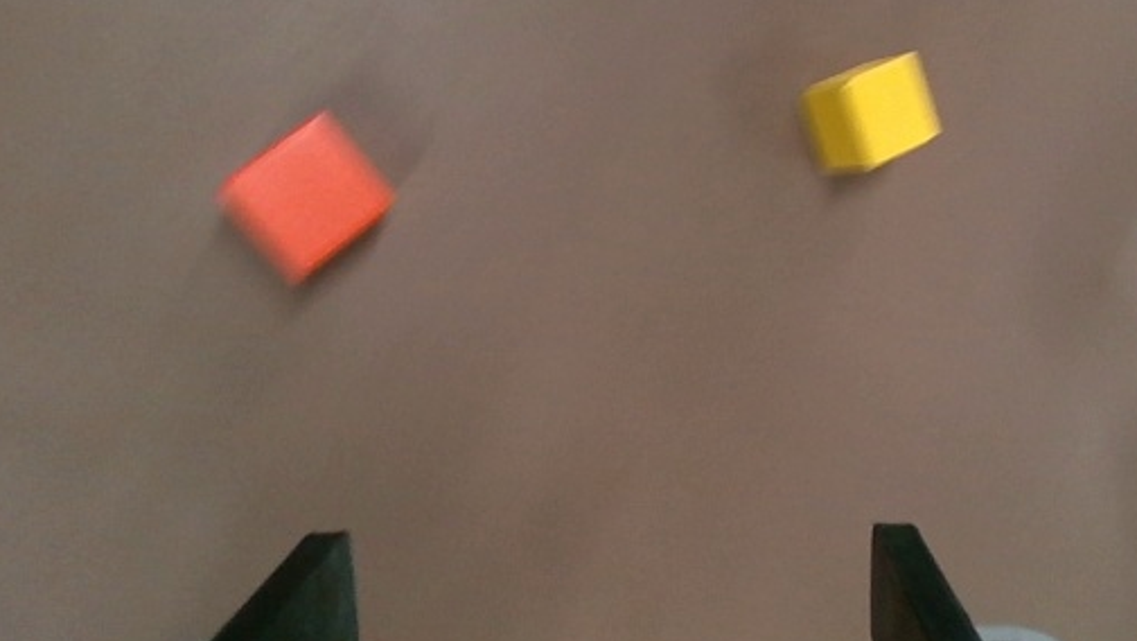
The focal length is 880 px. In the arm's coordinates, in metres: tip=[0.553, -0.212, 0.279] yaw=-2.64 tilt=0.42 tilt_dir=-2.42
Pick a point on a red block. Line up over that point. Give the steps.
Red block: at (312, 192)
Spot straight below the gripper: (420, 344)
Gap right in the picture ≈ -0.049 m
Gap up in the picture ≈ 0.075 m
Picture right, in the arm's axes = (cos(yaw), sin(yaw)) = (cos(-2.64), sin(-2.64)) = (-0.877, -0.481)
Picture up, in the arm's axes = (-sin(yaw), cos(yaw)) = (0.481, -0.877)
Move = gap right · picture right + gap up · picture up = -0.049 · (-0.877, -0.481) + 0.075 · (0.481, -0.877) = (0.079, -0.042) m
New position = tip + move = (0.553, -0.212) + (0.079, -0.042) = (0.632, -0.254) m
Distance to move = √(0.079² + (-0.042)²) = 0.089 m
Lined up before the move (within 0.02 m)? 0.089 ≥ 0.02, so no
